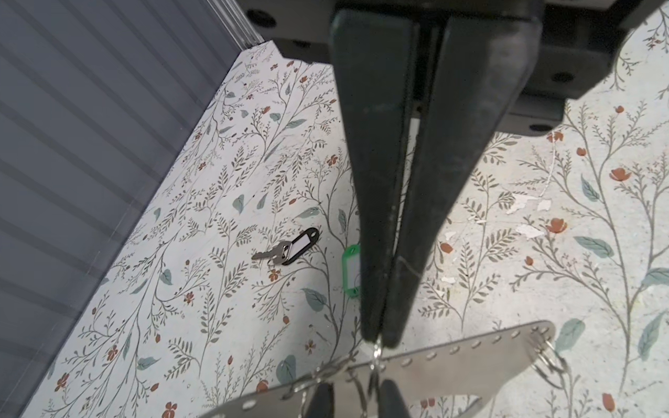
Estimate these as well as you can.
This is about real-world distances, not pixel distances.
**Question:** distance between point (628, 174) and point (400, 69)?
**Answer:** Around 254 millimetres.

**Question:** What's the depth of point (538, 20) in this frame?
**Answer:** Around 72 millimetres.

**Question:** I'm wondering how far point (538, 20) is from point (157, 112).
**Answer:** Around 674 millimetres.

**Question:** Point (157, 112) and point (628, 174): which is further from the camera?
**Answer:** Point (157, 112).

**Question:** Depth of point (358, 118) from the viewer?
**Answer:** Around 83 millimetres.

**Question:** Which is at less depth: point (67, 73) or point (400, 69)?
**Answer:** Point (400, 69).

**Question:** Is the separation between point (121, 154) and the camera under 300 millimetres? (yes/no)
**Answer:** No.

